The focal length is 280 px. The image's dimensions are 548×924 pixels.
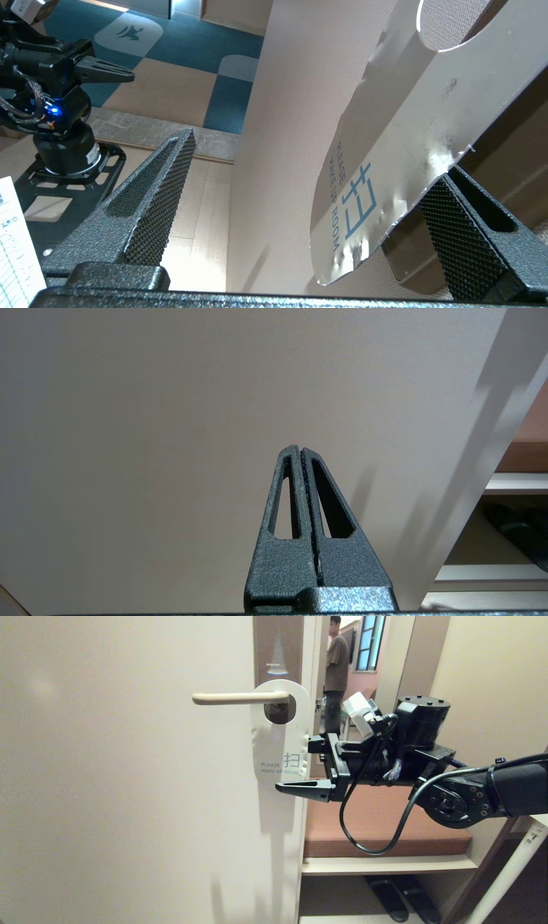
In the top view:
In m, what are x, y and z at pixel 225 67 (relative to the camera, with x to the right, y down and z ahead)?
(-0.393, -0.694, 2.205)

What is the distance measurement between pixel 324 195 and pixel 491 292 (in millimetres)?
94

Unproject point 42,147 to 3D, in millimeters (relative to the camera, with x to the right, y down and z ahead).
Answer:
(-385, -11, 452)

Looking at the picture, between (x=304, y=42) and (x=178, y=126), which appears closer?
(x=304, y=42)

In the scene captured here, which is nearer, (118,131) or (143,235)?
(143,235)

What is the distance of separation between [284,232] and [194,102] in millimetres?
1521

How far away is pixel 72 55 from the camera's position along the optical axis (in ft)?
1.263

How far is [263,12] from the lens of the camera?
2921 millimetres

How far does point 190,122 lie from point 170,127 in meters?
0.148

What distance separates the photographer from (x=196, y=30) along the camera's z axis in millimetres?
2636

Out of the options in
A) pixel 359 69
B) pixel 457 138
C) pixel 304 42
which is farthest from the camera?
pixel 304 42

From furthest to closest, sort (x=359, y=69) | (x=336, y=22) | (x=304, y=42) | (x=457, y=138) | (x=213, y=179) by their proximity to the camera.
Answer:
(x=213, y=179) → (x=304, y=42) → (x=336, y=22) → (x=359, y=69) → (x=457, y=138)

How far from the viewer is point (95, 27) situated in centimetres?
220.5

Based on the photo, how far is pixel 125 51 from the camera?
2044 mm

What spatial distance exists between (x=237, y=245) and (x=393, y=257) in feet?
2.343

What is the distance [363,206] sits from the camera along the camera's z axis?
0.109 meters

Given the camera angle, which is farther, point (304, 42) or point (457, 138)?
point (304, 42)

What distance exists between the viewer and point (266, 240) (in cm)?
48.7

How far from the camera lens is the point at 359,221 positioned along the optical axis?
0.110 metres

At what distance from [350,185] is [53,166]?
54.8 centimetres

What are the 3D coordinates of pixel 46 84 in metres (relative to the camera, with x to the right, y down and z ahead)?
(-0.305, -0.093, 0.365)

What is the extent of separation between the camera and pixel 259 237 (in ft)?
1.792

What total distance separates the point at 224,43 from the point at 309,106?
2443 mm
